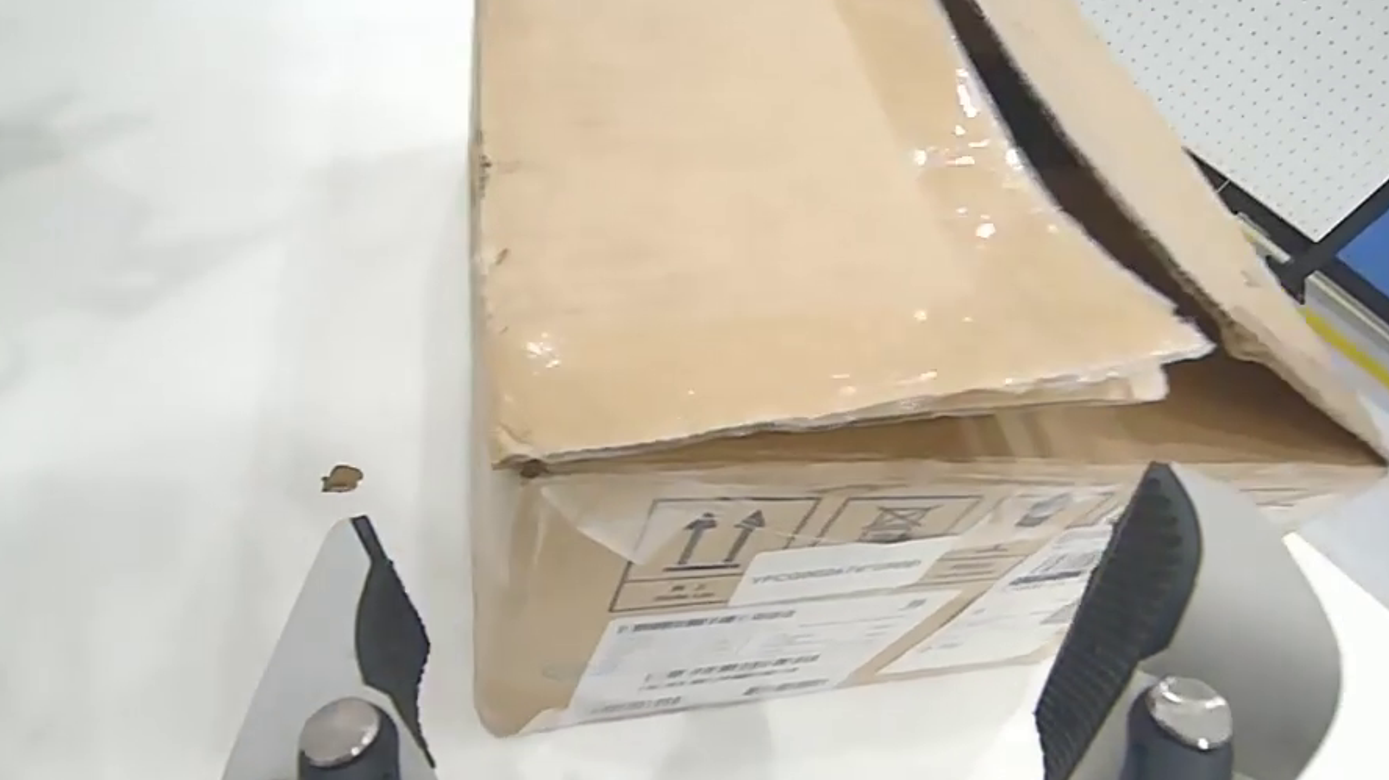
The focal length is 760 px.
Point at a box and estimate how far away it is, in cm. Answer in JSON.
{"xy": [850, 289], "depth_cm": 14.1}
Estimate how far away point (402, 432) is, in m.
0.287
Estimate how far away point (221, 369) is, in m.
0.276
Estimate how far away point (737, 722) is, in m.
0.271
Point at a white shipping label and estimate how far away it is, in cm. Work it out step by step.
Position in the image: (712, 657)
Edge pixels: (585, 672), (899, 637)
Span in the image = √((899 − 585)² + (672 − 637)²) = 316 px
Actual span ≈ 9.6 cm
Depth = focal length × actual span / span in the image = 760 × 9.6 / 316 = 23.1 cm
